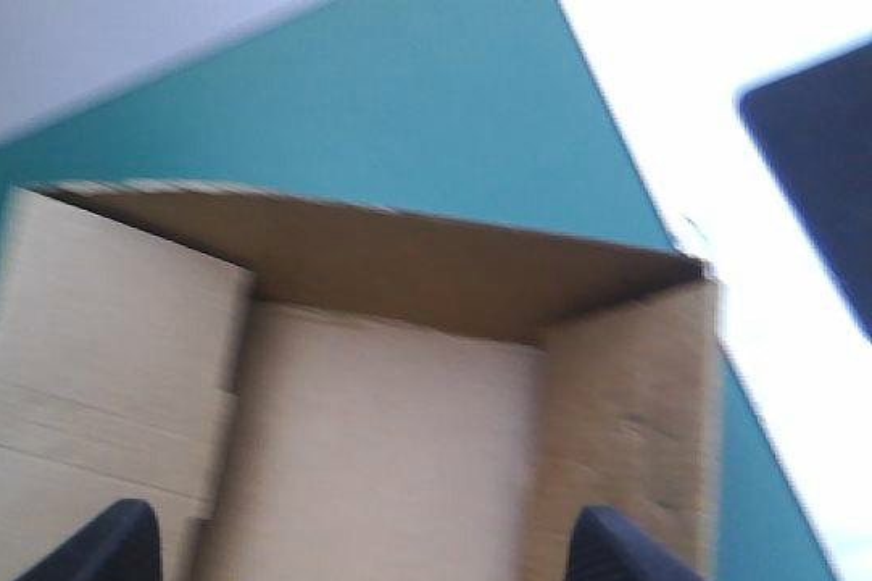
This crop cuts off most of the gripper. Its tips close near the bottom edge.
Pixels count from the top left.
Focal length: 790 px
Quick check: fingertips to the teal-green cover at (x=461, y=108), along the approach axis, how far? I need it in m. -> About 0.354 meters.
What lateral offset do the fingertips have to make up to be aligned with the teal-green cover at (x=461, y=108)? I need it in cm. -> 5.6 centimeters to the right, more or less.
